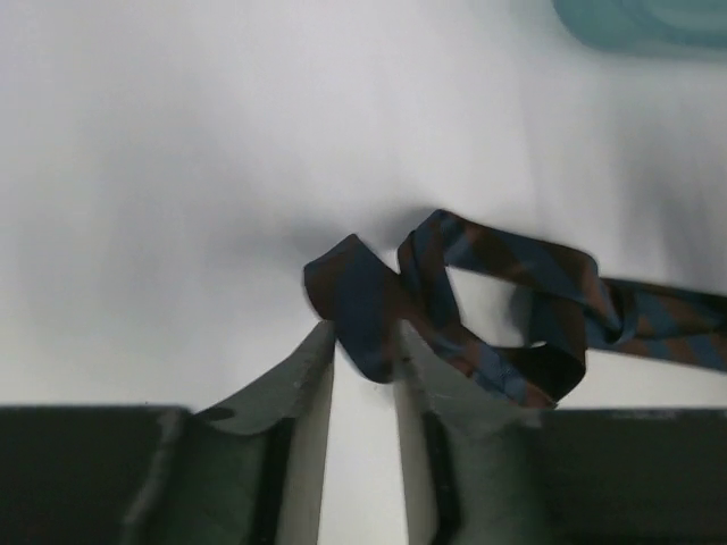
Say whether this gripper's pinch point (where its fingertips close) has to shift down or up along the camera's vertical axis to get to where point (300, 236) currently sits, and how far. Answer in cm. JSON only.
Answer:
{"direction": "up", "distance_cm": 4.2}

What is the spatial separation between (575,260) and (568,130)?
10.2 centimetres

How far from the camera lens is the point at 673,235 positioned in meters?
0.351

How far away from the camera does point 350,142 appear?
0.285 meters

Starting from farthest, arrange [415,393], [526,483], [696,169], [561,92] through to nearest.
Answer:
[696,169]
[561,92]
[415,393]
[526,483]

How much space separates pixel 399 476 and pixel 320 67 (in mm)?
272

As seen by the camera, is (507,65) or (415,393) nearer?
(415,393)

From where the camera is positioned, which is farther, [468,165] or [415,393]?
[468,165]

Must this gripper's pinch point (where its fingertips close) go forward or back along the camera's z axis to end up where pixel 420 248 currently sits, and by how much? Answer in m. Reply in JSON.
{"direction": "forward", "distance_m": 0.129}

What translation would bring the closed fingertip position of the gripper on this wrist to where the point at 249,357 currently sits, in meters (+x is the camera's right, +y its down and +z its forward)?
(-0.070, 0.032, 0.122)

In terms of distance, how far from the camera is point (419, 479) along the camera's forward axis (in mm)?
78

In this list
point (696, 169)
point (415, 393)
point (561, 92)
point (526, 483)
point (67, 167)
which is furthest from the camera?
point (696, 169)

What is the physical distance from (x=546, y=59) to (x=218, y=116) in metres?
0.234

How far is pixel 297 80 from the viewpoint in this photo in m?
0.276

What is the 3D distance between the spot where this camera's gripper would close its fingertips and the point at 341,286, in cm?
6.3

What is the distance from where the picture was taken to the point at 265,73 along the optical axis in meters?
0.271

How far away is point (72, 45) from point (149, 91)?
4.5cm

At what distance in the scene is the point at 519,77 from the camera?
314 millimetres

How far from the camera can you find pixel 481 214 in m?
0.309

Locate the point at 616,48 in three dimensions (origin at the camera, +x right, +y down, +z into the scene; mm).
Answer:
(182, -166, 321)

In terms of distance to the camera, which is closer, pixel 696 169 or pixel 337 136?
pixel 337 136

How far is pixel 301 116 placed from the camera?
0.277 m

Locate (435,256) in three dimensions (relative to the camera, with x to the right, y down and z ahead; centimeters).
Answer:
(4.1, -1.2, 26.8)

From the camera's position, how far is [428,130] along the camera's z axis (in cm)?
29.8

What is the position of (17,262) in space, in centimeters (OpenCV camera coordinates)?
(-19.2, -0.7, 24.1)

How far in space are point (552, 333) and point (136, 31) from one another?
314 mm

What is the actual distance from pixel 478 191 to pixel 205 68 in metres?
0.191
